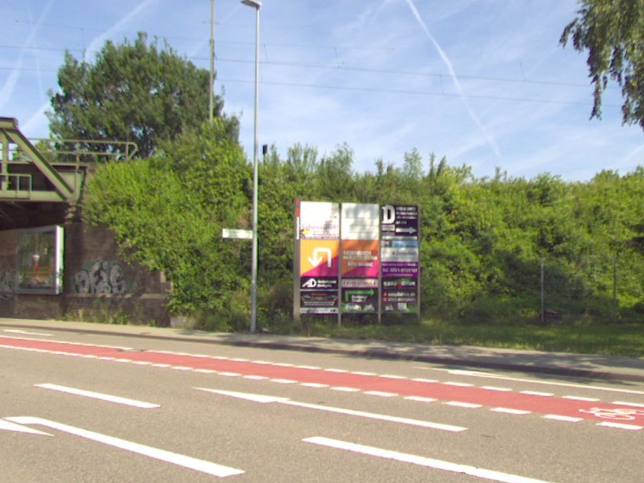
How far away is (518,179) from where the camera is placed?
1416 inches

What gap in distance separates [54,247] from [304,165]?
11099mm

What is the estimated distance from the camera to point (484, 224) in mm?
31622

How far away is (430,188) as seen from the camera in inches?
1381

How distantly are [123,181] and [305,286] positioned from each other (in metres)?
12.5

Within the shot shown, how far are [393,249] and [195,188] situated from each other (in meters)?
11.1

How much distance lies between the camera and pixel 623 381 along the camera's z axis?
1326 centimetres

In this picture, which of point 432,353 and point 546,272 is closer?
point 432,353

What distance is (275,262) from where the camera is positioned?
28.3 meters

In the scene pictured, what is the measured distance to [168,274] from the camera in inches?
1114

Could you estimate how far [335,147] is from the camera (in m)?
34.0

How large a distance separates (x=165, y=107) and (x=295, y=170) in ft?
55.7

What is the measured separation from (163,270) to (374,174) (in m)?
11.3

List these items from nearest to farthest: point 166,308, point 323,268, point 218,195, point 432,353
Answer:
point 432,353, point 323,268, point 166,308, point 218,195

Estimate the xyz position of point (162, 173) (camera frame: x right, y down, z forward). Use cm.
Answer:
(-679, -283, 3338)

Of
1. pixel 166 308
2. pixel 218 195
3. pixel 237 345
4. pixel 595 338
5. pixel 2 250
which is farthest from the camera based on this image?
pixel 2 250

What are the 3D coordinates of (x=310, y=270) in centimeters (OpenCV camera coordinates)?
(-36, 89, 2387)

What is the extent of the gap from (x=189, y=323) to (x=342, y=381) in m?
14.5

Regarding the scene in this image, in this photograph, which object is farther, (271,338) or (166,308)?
(166,308)

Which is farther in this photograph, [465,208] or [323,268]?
[465,208]

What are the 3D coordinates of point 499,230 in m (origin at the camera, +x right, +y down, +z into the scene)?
(7.63, -0.47, 32.65)

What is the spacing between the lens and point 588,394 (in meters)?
11.2

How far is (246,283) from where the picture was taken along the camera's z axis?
27.1 m
